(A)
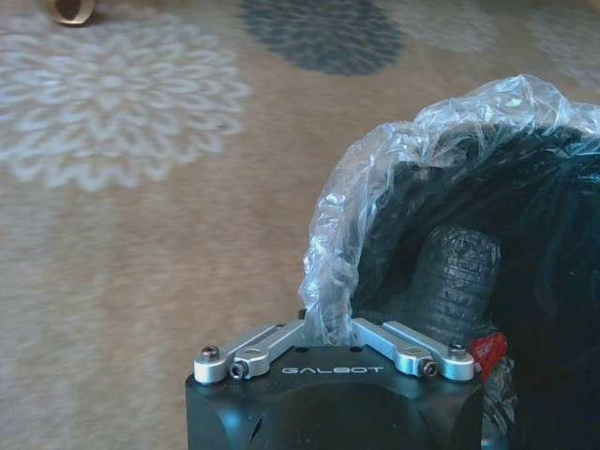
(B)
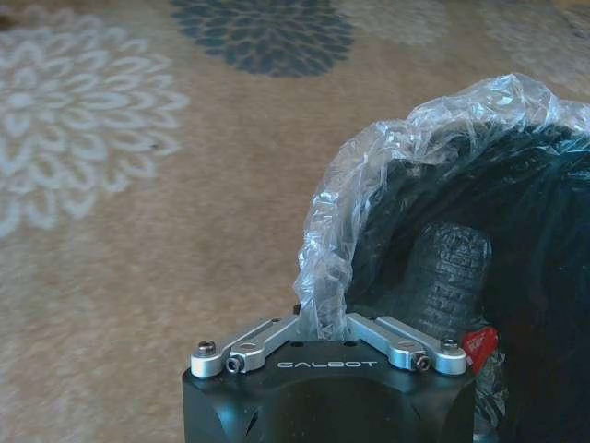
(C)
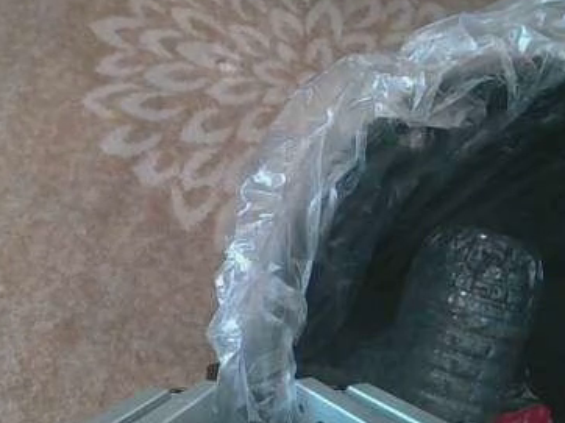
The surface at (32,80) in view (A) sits 0.583 metres from the camera.
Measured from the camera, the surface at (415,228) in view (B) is 0.227 metres away.
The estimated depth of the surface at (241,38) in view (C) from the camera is 0.663 metres.
